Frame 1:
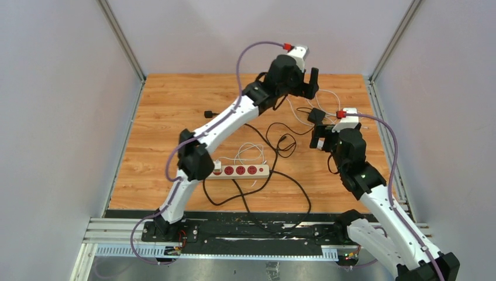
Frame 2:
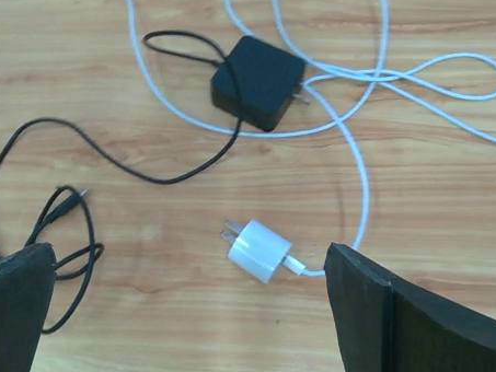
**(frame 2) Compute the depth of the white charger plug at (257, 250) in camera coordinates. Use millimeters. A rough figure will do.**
The white charger plug at (257, 250) sits about 329 millimetres away.

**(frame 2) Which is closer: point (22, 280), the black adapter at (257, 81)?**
Point (22, 280) is closest.

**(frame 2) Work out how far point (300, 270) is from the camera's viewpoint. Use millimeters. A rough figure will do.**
345 millimetres from the camera.

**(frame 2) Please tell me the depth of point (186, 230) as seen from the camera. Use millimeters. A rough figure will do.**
That's 368 millimetres.

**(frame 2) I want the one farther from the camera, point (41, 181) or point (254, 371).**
Farther: point (41, 181)

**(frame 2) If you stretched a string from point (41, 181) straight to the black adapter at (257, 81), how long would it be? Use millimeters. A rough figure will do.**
It comes to 199 millimetres.

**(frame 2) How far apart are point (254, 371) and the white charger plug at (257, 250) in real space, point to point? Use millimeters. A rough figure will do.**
About 85 millimetres, straight-line.

